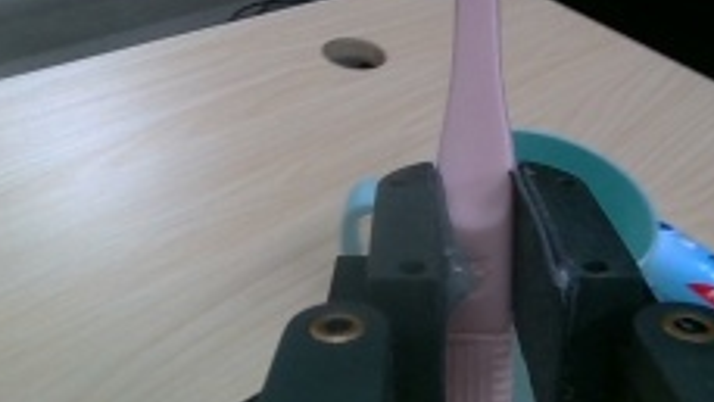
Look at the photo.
Query: what is the distance from camera to the spot at pixel <29, 319> minus the distance to the spot at pixel <625, 288>
[inches] No need to be exact.
Result: 9 inches more distance.
Query: At what distance from the camera does the spot at pixel <463, 216> appear? [inches] No need to be exact.
Result: The camera is 4 inches from the spot at pixel <463, 216>.
Query: depth check: the spot at pixel <229, 269> vs the spot at pixel <20, 98>, which is farther
Result: The spot at pixel <20, 98> is farther.
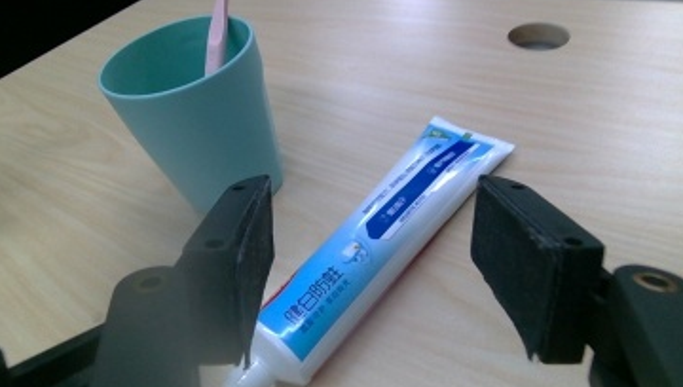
Query: At what distance from the camera does the spot at pixel <439, 241> appear? [inches] No need to be exact.
Result: The camera is 9 inches from the spot at pixel <439, 241>.
Query: depth check: the spot at pixel <270, 63> vs the spot at pixel <670, 285>, which is farther
Result: The spot at pixel <270, 63> is farther.
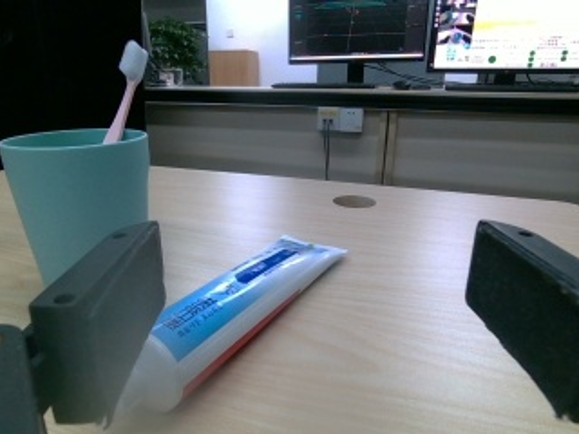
Query: At what distance from the camera does the spot at pixel <189, 192> appear? [inches] No need to be exact.
Result: The camera is 19 inches from the spot at pixel <189, 192>.
Query: depth check: the spot at pixel <147, 288> vs the spot at pixel <558, 38>, which is farther
Result: The spot at pixel <558, 38> is farther.
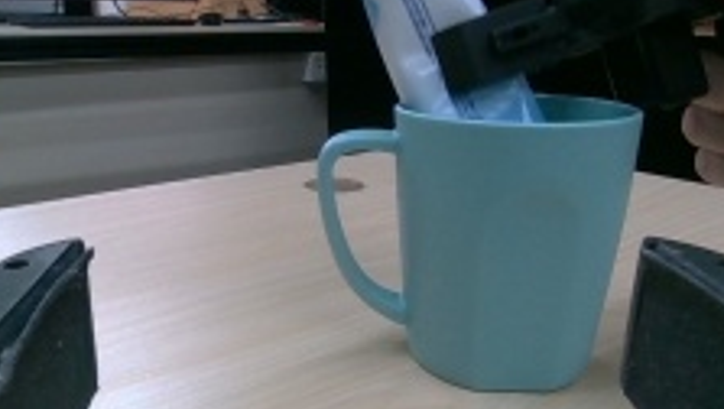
Query: At what distance from the camera does the spot at pixel <131, 69> appear? [inches] No need to be exact.
Result: The camera is 61 inches from the spot at pixel <131, 69>.
Query: depth check: the spot at pixel <89, 206> vs the spot at pixel <430, 219>, which is farther
Result: The spot at pixel <89, 206> is farther.
